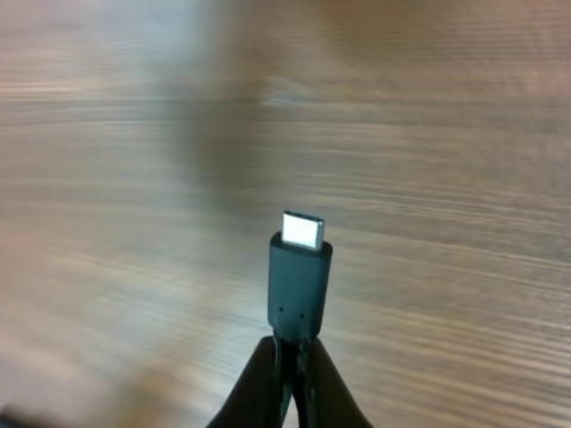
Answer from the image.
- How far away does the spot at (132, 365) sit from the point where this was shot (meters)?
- 0.346 meters.
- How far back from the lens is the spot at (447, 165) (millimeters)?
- 208 millimeters.
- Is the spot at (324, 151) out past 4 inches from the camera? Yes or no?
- Yes.
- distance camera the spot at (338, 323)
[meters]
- 0.256 meters.
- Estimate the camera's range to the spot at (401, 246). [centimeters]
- 22.8 centimeters.
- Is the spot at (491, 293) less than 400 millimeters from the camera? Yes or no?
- Yes.
